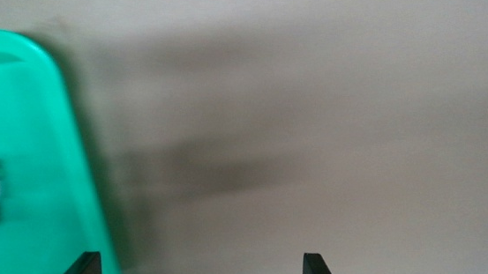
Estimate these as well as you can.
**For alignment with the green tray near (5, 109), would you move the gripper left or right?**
left

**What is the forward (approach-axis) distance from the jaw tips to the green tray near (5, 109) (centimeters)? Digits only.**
9.9

